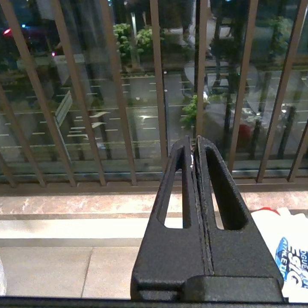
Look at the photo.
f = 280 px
Input: Please determine how far apart the spot at (8,23) and the spot at (97,193) are. (Unit: cm)
Output: About 67.8 centimetres
Input: Quick one: the spot at (97,193) or the spot at (277,84), which is farther out from the camera?
Output: The spot at (97,193)
Input: Out of the spot at (72,243) and the spot at (8,23), which one is the farther away?
Output: The spot at (72,243)
Input: The spot at (72,232) is how far from the camera? (Unit: cm)
Output: About 128.7 centimetres
